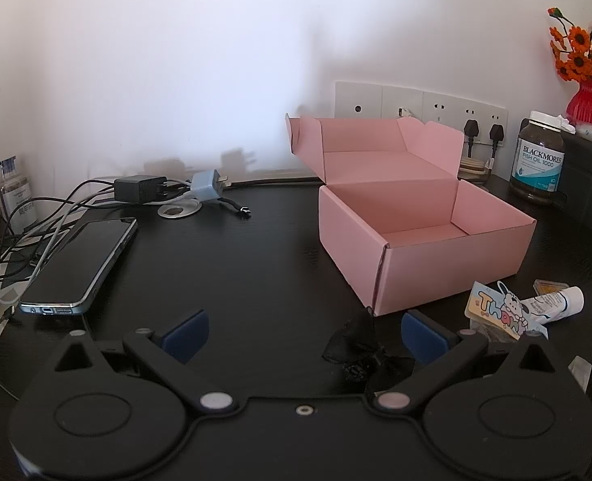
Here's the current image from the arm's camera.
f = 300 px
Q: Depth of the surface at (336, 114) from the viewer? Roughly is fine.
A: 46 cm
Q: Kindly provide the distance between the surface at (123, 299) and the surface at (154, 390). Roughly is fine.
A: 19 cm
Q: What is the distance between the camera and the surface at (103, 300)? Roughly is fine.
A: 21 cm
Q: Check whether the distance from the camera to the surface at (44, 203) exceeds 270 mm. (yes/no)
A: yes
